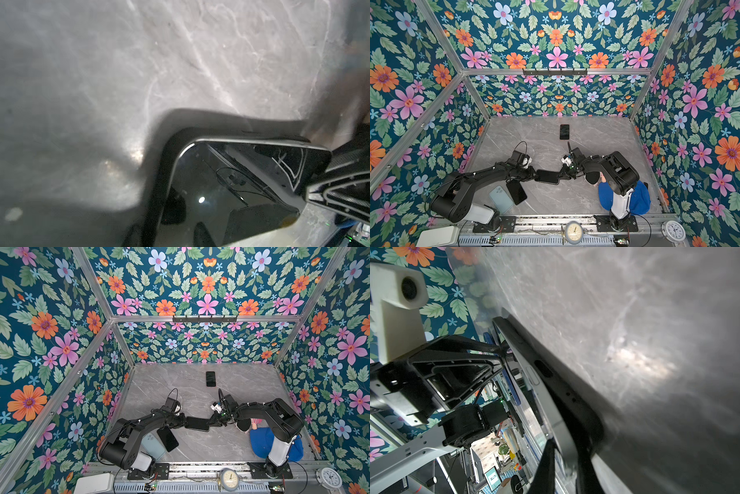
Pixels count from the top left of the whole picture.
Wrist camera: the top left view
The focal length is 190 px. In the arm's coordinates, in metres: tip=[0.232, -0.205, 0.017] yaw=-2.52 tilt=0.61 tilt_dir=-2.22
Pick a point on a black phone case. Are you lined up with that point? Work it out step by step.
Black phone case: at (158, 176)
Spot straight below the gripper: (168, 235)
Offset right in the picture ≈ 0.000 m
Offset up in the picture ≈ 0.027 m
Picture right, in the arm's axes = (cos(yaw), sin(yaw)) = (cos(-2.52), sin(-2.52)) = (-0.813, -0.582)
Picture up, in the arm's axes = (-sin(yaw), cos(yaw)) = (0.582, -0.813)
Move = offset right · picture right + offset up · picture up = 0.000 · (-0.813, -0.582) + 0.027 · (0.582, -0.813) = (0.016, -0.022) m
Target = tip + move = (0.232, -0.205) + (0.016, -0.022) = (0.248, -0.227) m
Length of the move = √(0.016² + (-0.022)²) = 0.027 m
Lined up (within 0.02 m)? 0.027 ≥ 0.02, so no
